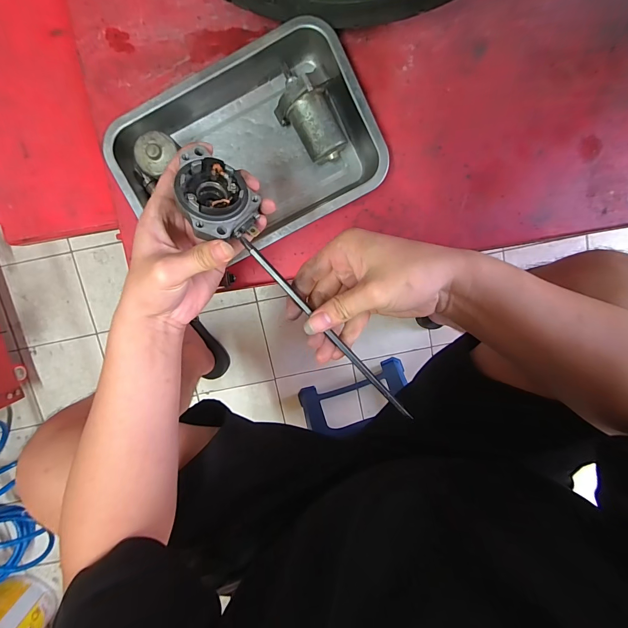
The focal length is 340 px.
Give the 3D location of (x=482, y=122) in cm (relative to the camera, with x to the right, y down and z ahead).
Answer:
(22.5, -25.4, 44.8)

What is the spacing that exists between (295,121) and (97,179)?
0.279m

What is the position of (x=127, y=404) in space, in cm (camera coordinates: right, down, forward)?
(-15.7, 7.7, 28.4)

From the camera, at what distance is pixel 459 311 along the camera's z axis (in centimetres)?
27.6

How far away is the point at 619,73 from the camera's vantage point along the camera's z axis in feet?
1.406

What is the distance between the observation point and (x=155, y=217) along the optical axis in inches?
10.73

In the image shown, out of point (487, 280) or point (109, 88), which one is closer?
point (487, 280)

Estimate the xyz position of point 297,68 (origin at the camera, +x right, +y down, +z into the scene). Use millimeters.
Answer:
(-20, -310, 425)

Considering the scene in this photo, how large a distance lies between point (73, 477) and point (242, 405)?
22.59 inches

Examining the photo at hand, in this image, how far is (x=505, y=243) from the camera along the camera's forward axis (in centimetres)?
45.8

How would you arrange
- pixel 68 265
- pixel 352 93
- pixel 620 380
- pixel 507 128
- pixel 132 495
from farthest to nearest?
pixel 68 265 > pixel 507 128 > pixel 352 93 > pixel 132 495 > pixel 620 380

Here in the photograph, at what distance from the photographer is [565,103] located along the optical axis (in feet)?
1.443

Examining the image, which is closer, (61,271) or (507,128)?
(507,128)

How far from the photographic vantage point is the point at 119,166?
0.412 meters

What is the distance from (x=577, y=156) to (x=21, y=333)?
1.161 meters

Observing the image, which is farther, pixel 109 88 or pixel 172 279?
pixel 109 88

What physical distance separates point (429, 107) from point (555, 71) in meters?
0.164

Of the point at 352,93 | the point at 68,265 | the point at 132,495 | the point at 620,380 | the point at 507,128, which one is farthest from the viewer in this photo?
the point at 68,265

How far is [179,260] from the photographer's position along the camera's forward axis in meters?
0.257

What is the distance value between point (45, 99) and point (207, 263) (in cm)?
39.1

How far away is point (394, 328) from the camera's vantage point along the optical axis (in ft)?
2.684

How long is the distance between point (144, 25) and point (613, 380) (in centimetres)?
62.1

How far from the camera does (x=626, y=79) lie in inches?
16.93
